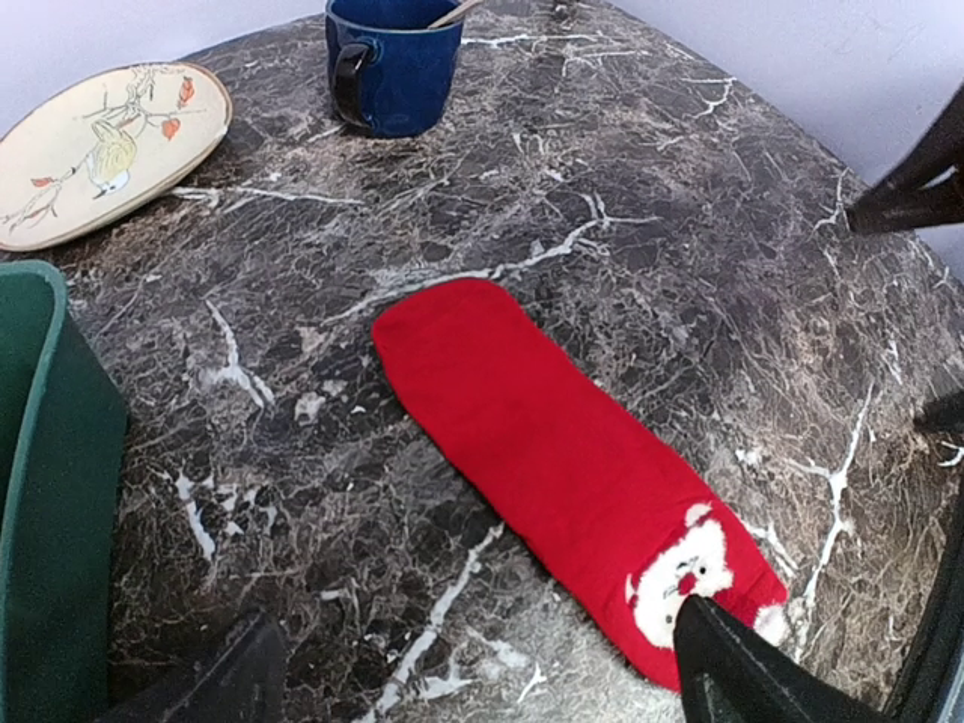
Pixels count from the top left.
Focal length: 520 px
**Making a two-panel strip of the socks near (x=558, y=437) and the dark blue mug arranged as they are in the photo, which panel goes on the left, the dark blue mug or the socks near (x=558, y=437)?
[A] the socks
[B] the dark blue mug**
[B]

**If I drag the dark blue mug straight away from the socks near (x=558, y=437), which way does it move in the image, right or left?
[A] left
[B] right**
[A]

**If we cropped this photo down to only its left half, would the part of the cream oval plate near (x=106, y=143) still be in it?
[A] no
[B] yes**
[B]

